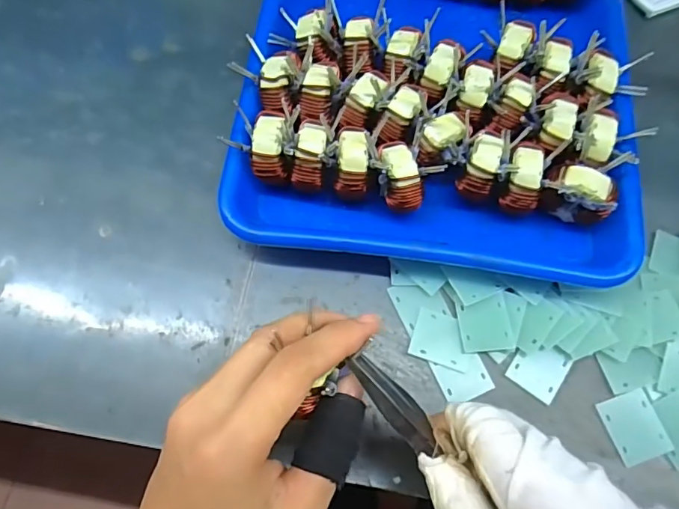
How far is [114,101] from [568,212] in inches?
12.16

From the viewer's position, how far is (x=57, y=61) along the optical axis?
0.346 metres

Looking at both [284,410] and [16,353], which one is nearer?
[284,410]

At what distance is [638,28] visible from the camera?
396mm

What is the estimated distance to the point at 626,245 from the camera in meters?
0.283

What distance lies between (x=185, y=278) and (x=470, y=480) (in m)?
0.194

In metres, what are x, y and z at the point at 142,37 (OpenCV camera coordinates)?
(-0.143, -0.157, 0.355)

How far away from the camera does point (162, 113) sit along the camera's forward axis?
0.335 m

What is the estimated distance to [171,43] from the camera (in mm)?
354

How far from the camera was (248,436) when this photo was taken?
0.174 metres

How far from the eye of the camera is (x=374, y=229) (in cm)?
30.3

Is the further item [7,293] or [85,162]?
[85,162]

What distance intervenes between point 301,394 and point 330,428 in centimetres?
2.7

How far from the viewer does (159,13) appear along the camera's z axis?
366mm

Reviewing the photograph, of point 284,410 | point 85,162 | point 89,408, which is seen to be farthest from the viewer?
point 85,162

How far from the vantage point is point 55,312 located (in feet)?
0.938

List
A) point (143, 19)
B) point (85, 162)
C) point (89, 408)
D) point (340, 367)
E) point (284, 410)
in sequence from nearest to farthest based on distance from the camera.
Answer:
point (284, 410) < point (340, 367) < point (89, 408) < point (85, 162) < point (143, 19)

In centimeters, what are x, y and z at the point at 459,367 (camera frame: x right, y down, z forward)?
(6.8, 6.4, 28.0)

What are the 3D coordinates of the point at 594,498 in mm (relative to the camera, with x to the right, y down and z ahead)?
(89, 85, 170)

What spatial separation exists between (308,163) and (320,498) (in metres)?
0.175

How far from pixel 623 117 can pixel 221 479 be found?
31.6 centimetres

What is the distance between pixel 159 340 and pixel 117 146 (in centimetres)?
13.6
